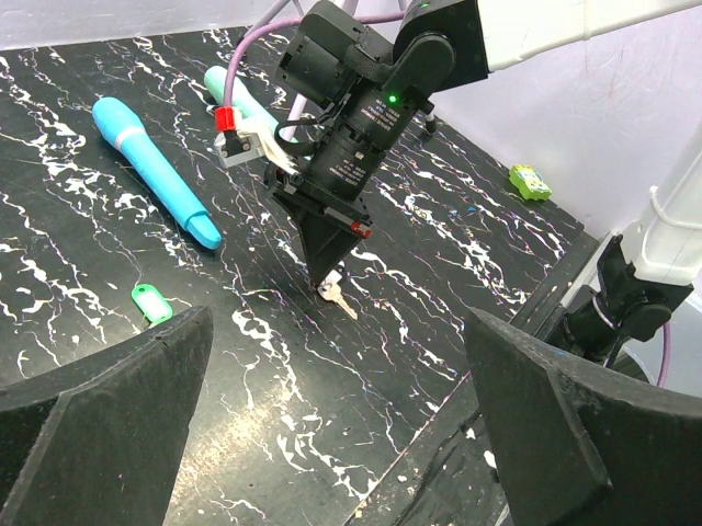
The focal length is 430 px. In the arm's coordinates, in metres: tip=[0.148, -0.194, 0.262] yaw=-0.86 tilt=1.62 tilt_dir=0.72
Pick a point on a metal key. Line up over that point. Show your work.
Metal key: pixel (330, 290)
Going straight down, the gripper lands at: (239, 500)
Error right in the image ~ 0.064 m
Error up in the image ~ 0.212 m
Image right, in the arm's axes = (cos(yaw), sin(yaw)) = (cos(-0.86), sin(-0.86)) = (0.652, -0.758)
Image up, in the arm's axes = (-sin(yaw), cos(yaw)) = (0.758, 0.652)
Move = error right * image right + error up * image up = 0.064 * (0.652, -0.758) + 0.212 * (0.758, 0.652) = (0.202, 0.090) m
Target = tip + move = (0.148, -0.194) + (0.202, 0.090) = (0.350, -0.104) m
Length of the move = sqrt(0.202**2 + 0.090**2) = 0.221 m
Lined up already (within 0.02 m)? 0.221 >= 0.02, so no
